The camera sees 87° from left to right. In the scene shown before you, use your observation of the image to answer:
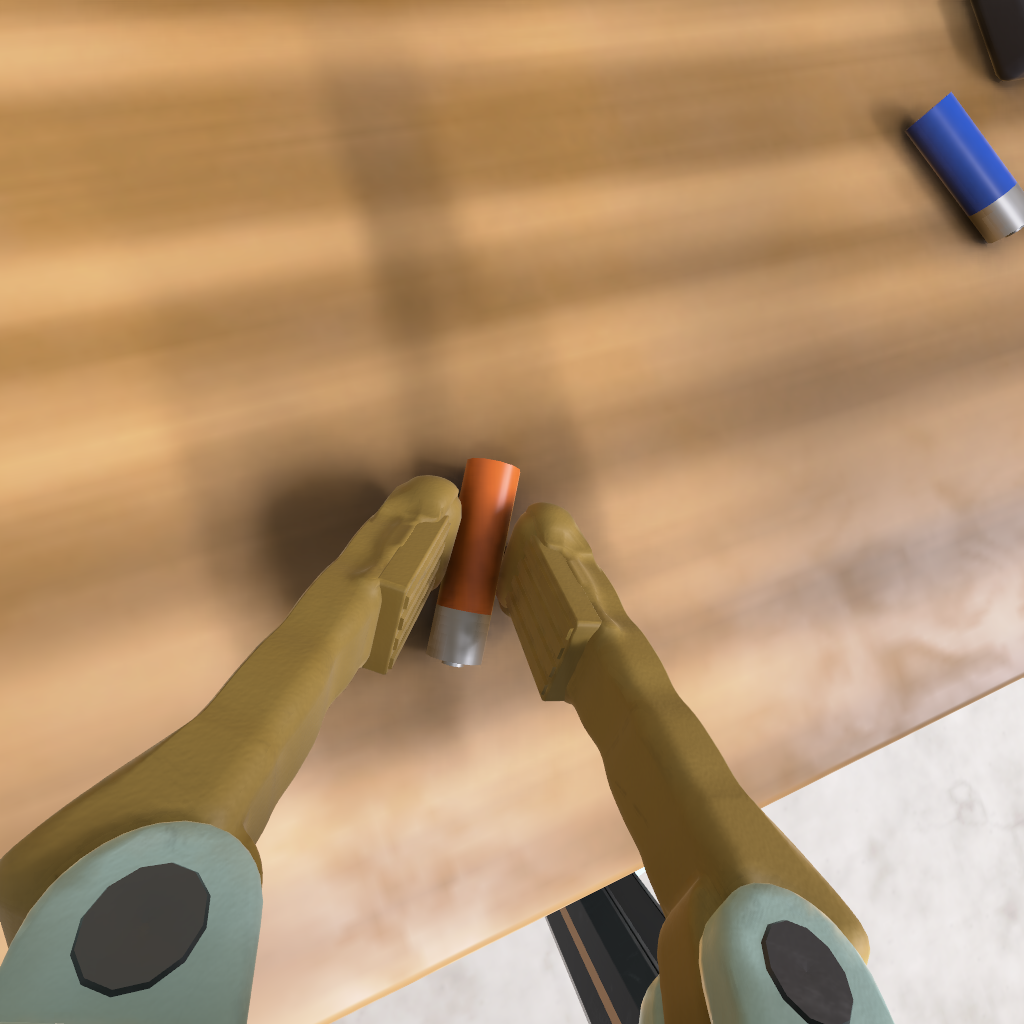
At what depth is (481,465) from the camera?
0.432ft

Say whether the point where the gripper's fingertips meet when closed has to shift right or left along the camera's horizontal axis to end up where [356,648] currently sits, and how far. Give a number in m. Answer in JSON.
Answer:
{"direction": "left", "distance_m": 0.018}

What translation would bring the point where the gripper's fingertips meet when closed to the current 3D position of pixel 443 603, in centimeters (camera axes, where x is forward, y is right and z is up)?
(-0.6, -0.8, -1.5)

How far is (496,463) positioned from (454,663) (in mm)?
49

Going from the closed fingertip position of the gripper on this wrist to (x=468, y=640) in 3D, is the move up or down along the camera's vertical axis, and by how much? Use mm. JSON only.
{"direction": "down", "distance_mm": 23}

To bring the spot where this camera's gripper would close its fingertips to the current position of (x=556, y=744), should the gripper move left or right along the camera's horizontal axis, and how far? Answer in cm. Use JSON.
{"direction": "right", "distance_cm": 2.0}

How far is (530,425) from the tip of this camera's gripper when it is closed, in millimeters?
37

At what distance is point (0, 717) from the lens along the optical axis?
0.119 meters

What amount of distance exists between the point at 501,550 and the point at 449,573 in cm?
1.4

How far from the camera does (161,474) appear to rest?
0.426 feet

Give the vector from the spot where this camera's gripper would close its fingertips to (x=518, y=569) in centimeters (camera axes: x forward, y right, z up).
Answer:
(-0.9, 1.0, -0.6)

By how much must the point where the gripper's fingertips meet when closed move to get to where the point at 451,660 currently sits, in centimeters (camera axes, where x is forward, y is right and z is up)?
(-1.0, -0.6, -2.8)

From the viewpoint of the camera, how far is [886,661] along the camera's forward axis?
0.168m

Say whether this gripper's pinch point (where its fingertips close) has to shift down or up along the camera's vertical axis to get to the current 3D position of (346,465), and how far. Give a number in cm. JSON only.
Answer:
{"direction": "up", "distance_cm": 1.9}

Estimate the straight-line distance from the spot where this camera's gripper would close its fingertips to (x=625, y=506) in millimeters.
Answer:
46

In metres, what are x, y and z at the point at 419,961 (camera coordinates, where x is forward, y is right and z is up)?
(0.133, -0.023, -0.111)

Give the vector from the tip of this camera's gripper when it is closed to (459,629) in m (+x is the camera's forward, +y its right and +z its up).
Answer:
(-0.009, -0.004, -0.021)

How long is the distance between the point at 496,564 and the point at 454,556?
0.034ft

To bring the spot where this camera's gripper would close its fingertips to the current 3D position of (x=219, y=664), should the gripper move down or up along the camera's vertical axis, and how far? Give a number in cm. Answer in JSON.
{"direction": "down", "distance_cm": 2.9}

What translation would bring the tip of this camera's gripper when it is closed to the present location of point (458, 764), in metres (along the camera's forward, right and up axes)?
(0.003, -0.006, -0.058)
